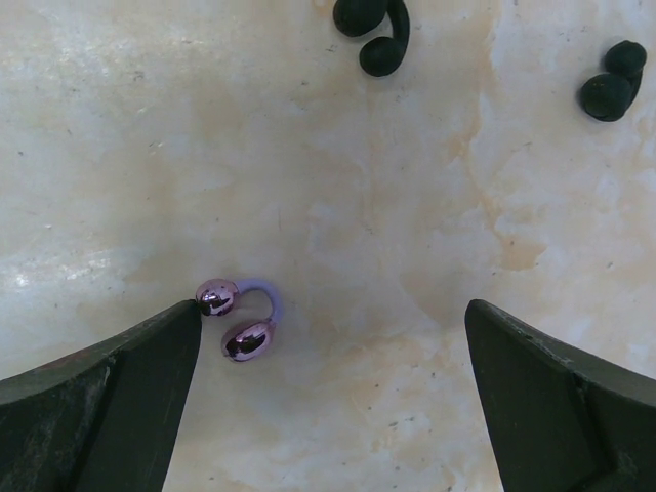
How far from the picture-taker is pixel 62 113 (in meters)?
0.129

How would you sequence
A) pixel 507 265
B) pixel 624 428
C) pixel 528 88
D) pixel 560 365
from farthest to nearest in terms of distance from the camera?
pixel 507 265 > pixel 528 88 > pixel 560 365 > pixel 624 428

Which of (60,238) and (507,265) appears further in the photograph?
(507,265)

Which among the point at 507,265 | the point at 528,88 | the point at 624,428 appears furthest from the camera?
the point at 507,265

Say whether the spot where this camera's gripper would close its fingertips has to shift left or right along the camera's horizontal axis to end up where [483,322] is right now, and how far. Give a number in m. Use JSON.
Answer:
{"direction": "right", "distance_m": 0.044}

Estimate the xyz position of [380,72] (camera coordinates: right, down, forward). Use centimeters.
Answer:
(1.6, -5.4, 13.6)

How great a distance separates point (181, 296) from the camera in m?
0.152

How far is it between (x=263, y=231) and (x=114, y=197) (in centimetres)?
4.7

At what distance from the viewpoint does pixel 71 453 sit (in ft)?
0.256

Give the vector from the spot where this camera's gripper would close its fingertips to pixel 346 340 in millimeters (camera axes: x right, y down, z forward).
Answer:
(6, 15, 22)

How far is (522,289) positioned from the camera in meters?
0.181

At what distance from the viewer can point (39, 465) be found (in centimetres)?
7.0

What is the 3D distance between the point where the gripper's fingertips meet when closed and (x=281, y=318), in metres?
0.023

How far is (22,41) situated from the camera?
0.122m

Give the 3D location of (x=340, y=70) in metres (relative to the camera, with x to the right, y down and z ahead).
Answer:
(0.004, -0.056, 0.141)

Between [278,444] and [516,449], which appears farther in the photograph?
[278,444]

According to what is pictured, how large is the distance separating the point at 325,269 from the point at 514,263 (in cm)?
7.8

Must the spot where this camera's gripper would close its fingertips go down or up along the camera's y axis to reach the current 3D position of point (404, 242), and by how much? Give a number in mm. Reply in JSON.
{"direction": "up", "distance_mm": 23}

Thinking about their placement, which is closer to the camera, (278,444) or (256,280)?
(256,280)

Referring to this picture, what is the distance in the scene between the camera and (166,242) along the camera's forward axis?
0.146 m

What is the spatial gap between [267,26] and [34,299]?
112 mm

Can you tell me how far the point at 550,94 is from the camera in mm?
158

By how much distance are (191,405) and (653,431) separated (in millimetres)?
146

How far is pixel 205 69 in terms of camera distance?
0.436 ft

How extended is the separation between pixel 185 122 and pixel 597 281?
0.177 metres

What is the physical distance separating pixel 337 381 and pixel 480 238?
0.260 ft

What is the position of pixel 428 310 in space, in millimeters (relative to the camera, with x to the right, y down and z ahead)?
(40, 25, 174)
